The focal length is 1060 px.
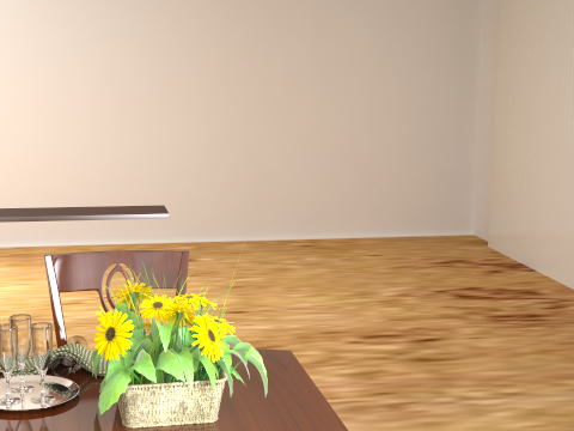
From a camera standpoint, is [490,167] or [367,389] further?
[490,167]

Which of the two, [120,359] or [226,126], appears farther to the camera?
[226,126]

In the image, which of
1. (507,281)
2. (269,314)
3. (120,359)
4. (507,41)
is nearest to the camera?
(120,359)

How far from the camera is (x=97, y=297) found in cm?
588

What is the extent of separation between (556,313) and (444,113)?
242cm

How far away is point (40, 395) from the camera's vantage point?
2017 millimetres

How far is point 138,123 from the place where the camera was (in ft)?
23.9

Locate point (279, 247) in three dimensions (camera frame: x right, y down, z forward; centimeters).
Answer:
(-6, 22, 735)

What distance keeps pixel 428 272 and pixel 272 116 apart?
1.68 metres

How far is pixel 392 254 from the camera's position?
716cm

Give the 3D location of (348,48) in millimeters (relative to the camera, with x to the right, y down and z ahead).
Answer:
(436, -1185, 7516)

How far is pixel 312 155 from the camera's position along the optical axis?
299 inches

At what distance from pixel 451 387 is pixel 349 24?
3671mm

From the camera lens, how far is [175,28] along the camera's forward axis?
7.24 m

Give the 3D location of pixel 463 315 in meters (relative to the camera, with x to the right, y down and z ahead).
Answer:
(0.93, 0.53, 5.63)

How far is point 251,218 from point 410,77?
1.53m

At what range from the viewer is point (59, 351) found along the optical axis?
2159 mm

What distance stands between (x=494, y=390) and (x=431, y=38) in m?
3.77

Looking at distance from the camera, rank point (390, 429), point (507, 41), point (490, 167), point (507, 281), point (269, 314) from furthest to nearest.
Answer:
point (490, 167), point (507, 41), point (507, 281), point (269, 314), point (390, 429)

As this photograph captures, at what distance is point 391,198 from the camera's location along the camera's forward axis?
7.77 metres

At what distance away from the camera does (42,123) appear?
282 inches

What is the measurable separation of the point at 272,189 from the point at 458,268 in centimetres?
154

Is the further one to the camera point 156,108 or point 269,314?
point 156,108
